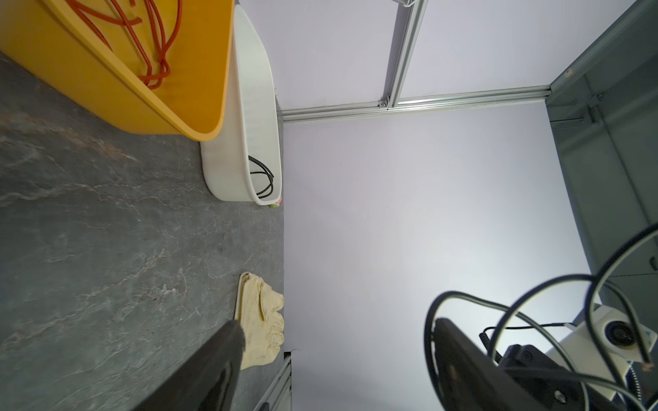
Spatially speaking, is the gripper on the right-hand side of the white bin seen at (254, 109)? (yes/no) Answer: Yes.
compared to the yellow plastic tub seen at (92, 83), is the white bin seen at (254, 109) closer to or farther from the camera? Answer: farther
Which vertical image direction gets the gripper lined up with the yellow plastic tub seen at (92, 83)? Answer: up
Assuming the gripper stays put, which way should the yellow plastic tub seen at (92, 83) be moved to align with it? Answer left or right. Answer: right
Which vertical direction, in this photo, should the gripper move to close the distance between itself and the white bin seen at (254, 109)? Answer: up
